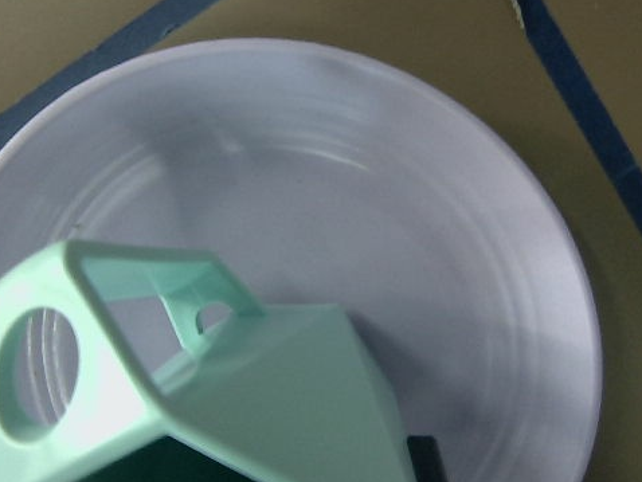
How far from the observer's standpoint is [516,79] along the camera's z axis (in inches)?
7.56

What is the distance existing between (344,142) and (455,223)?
42mm

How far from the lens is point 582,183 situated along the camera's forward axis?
195 millimetres

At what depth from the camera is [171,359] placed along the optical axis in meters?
0.21

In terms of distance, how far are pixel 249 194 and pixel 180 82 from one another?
40 millimetres

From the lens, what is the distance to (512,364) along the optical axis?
195 mm

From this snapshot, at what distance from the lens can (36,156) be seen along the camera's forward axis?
186 millimetres

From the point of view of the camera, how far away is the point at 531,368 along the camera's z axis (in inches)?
7.54

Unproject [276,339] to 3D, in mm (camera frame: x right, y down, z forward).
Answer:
(-11, 23, 147)

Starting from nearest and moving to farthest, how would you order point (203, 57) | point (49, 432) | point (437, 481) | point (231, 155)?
point (49, 432) → point (437, 481) → point (203, 57) → point (231, 155)

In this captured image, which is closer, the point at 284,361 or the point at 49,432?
the point at 49,432

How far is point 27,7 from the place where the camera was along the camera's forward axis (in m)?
0.20

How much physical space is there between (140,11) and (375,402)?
0.465 feet

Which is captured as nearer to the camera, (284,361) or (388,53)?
(284,361)

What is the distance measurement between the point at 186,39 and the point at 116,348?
12.8 cm

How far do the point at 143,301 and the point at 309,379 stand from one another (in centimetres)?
10.0

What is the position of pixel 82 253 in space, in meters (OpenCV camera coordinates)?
(-0.045, 0.002, 0.121)

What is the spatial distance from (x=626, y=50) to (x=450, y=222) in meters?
0.07

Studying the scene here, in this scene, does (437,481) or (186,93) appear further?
(186,93)

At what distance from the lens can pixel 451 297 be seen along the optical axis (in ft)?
0.65

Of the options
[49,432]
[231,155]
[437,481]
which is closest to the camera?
[49,432]

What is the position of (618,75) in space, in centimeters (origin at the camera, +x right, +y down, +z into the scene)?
(9.2, -5.1, 19.0)

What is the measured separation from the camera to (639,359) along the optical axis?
203 mm
